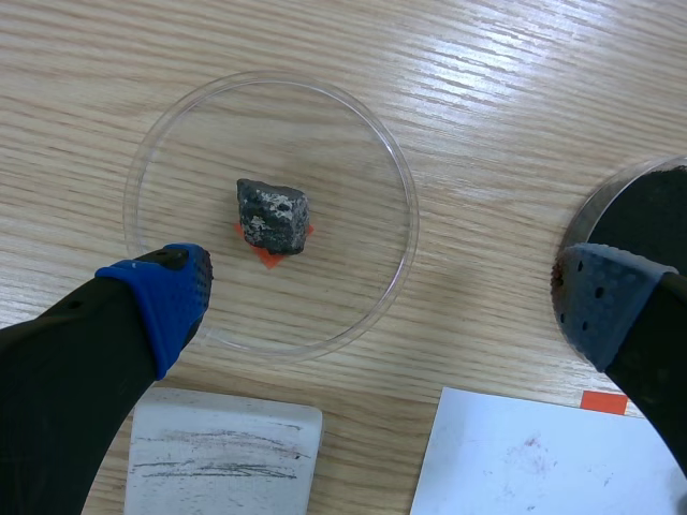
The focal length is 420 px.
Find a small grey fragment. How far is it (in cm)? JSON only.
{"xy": [273, 211], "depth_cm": 11.8}
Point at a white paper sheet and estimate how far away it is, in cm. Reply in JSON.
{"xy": [505, 456], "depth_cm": 16.8}
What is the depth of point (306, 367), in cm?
15.4
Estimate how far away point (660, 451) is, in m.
0.176
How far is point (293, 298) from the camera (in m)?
0.149
